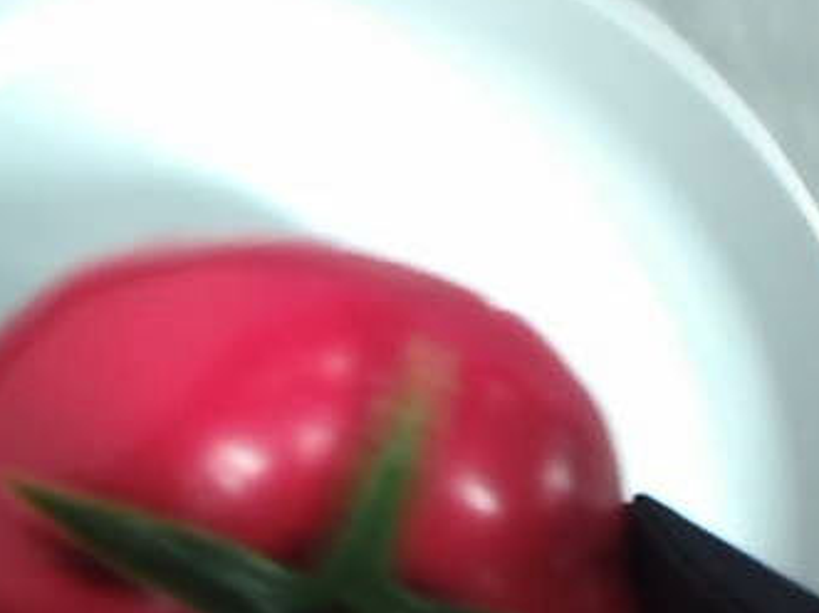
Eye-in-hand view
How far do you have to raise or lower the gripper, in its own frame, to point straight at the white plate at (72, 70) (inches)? Move the gripper 1.5 inches up.
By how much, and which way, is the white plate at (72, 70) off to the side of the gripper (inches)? 1.3 inches left, approximately.
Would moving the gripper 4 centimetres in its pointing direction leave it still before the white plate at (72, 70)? Yes
